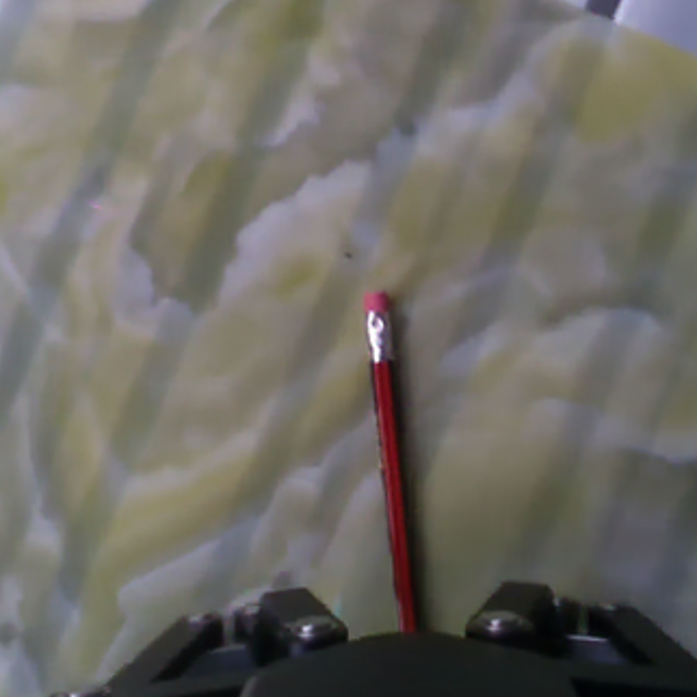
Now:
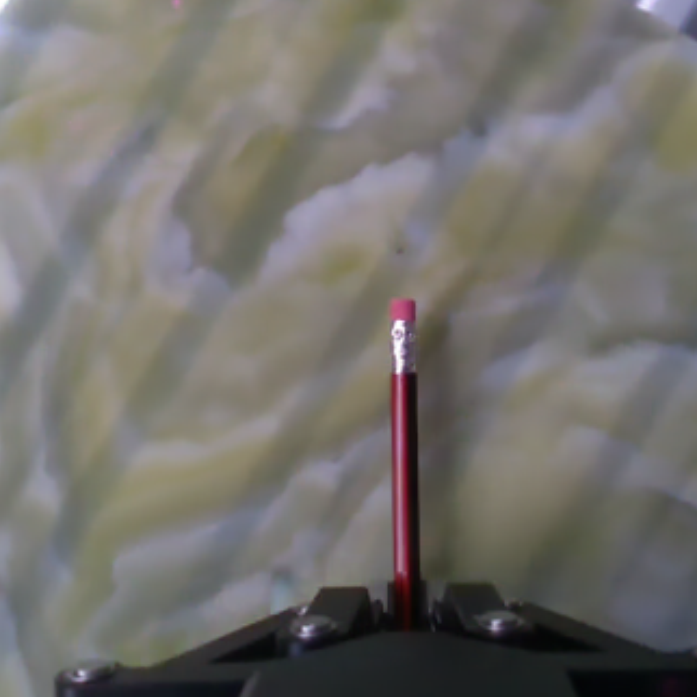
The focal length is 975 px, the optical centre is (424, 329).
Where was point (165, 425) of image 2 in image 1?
[150, 451]
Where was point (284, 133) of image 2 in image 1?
[225, 159]
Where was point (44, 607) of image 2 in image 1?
[58, 641]
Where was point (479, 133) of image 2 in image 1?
[408, 131]
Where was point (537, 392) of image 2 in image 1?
[499, 370]
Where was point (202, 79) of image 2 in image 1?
[141, 120]
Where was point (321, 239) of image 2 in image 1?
[273, 254]
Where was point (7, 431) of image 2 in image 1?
[2, 479]
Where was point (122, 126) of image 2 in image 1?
[72, 175]
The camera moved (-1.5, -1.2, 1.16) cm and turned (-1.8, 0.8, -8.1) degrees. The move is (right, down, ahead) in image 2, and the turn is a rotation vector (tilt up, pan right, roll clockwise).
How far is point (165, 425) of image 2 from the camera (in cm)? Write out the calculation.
In image 1: (150, 451)
Lens distortion: small
Corrected for the turn = (150, 451) rotated by (1.8, -0.8, 8.1) degrees = (124, 380)
Parallax in y = 380 - 425 = -45 px
Pixels from centre = 380 - 329 = 51 px
Depth = (focal length × move down - pixels from centre × move ahead) / parallax = (975 × (-1.2) - 51 × 1.16) / (-45) = (-1170 - 59.16) / (-45) = -1229.16 / (-45) = 27.3 cm
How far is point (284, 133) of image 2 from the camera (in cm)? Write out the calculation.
In image 1: (225, 159)
Lens distortion: small
Corrected for the turn = (225, 159) rotated by (1.8, -0.8, 8.1) degrees = (238, 99)
Parallax in x = 238 - 284 = -46 px
Pixels from centre = 238 - 424 = -186 px
Depth = (focal length × move right - pixels from centre × move ahead) / parallax = (975 × (-1.5) - (-186) × 1.16) / (-46) = (-1462.5 - (-215.76)) / (-46) = -1246.74 / (-46) = 27.1 cm
